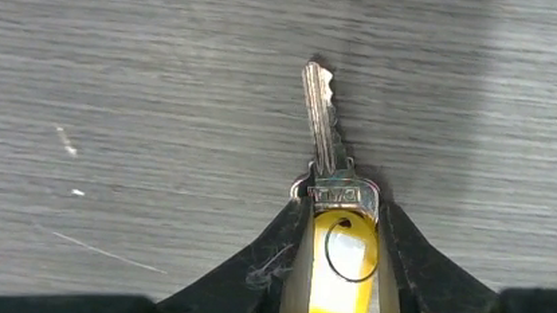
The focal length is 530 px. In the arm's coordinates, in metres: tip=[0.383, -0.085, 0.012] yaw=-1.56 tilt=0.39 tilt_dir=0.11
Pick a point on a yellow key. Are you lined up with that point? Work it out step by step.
Yellow key: at (345, 235)
Going straight down, the gripper lands at: (343, 209)
Gap right in the picture ≈ 0.002 m
Gap up in the picture ≈ -0.001 m
Picture right, in the arm's axes = (cos(yaw), sin(yaw)) = (cos(-1.56), sin(-1.56)) = (0.011, -1.000)
Picture up, in the arm's axes = (-sin(yaw), cos(yaw)) = (1.000, 0.011)
Move = gap right × picture right + gap up × picture up = 0.002 × (0.011, -1.000) + (-0.001) × (1.000, 0.011) = (-0.001, -0.002) m
New position = tip + move = (0.383, -0.085) + (-0.001, -0.002) = (0.382, -0.087) m
Length of the move = √((-0.001)² + (-0.002)²) = 0.002 m
Lined up (within 0.02 m)? 0.002 < 0.02, so yes
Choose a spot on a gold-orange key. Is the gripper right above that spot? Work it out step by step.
Gold-orange key: at (345, 198)
Going straight down, the gripper lands at: (343, 209)
Gap right in the picture ≈ 0.001 m
Gap up in the picture ≈ 0.008 m
Picture right, in the arm's axes = (cos(yaw), sin(yaw)) = (cos(-1.56), sin(-1.56)) = (0.011, -1.000)
Picture up, in the arm's axes = (-sin(yaw), cos(yaw)) = (1.000, 0.011)
Move = gap right × picture right + gap up × picture up = 0.001 × (0.011, -1.000) + 0.008 × (1.000, 0.011) = (0.008, -0.001) m
New position = tip + move = (0.383, -0.085) + (0.008, -0.001) = (0.391, -0.086) m
Length of the move = √(0.008² + (-0.001)²) = 0.008 m
Lined up (within 0.02 m)? 0.008 < 0.02, so yes
